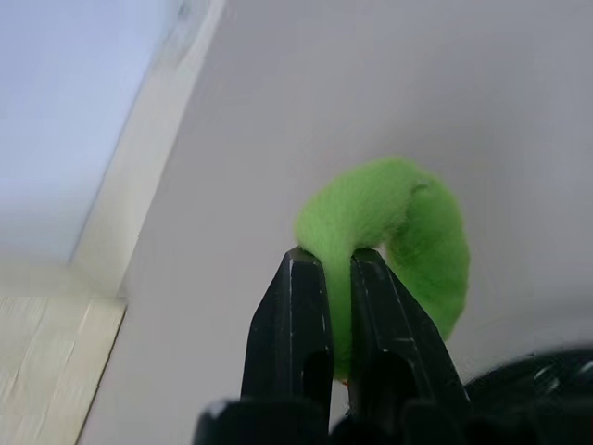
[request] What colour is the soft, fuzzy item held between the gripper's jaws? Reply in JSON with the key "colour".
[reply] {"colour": "green"}
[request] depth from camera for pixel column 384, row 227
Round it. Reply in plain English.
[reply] It's roughly 4 in from the lens.
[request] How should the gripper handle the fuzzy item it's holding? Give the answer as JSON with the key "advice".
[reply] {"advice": "It looks soft and bendy, so grip it firmly enough that it doesn't slip, and move slowly so the loose end doesn't catch."}
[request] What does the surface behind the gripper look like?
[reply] Plain, smooth and grey
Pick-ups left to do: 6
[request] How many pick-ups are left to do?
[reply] 6 pick-ups
